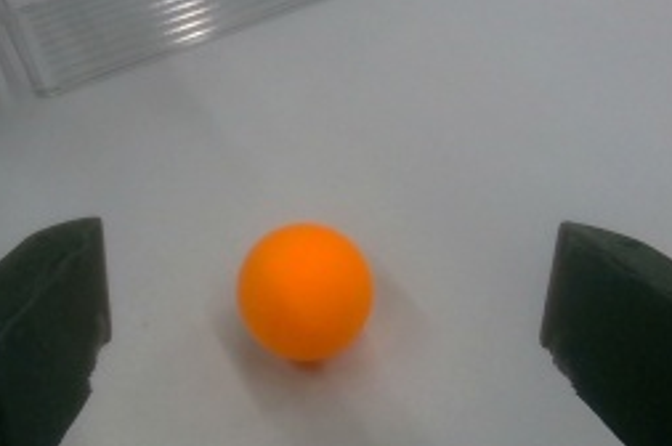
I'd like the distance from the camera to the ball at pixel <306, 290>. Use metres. 0.157
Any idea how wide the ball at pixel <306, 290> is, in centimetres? 3.9
